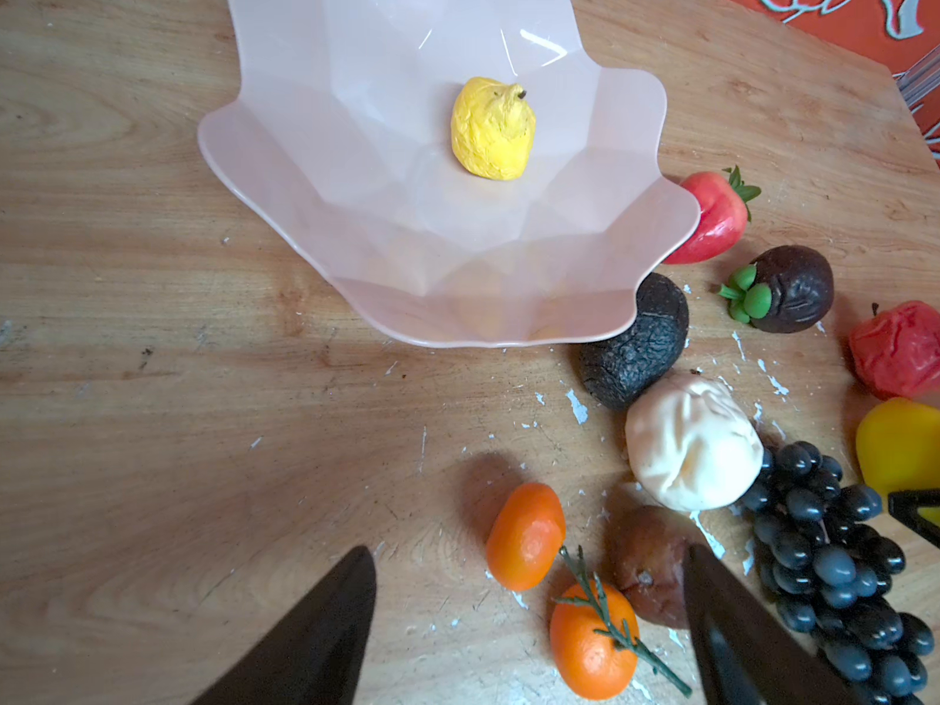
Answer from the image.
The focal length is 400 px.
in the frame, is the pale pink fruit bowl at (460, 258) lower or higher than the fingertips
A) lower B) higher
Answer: B)
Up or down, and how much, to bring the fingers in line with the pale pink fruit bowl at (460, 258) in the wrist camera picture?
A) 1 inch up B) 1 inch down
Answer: A)
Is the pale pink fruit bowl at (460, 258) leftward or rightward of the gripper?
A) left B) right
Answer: A)
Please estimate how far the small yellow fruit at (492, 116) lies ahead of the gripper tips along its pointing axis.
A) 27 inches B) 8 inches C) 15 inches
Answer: B)
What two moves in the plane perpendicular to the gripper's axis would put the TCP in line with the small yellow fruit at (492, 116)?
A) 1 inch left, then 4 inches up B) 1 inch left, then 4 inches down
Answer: A)
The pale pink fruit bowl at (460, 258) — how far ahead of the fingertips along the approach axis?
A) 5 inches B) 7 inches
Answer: B)
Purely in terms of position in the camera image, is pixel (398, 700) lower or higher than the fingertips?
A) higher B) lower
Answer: B)
